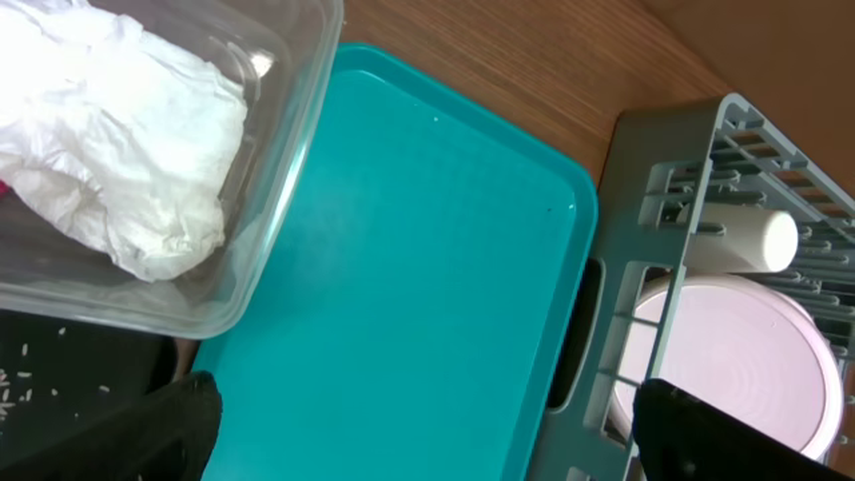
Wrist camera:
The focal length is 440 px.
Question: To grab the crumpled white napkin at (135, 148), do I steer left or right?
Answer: Left

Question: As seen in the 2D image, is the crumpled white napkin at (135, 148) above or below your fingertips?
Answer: Above

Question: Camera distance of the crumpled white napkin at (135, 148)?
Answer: ~23.5 cm

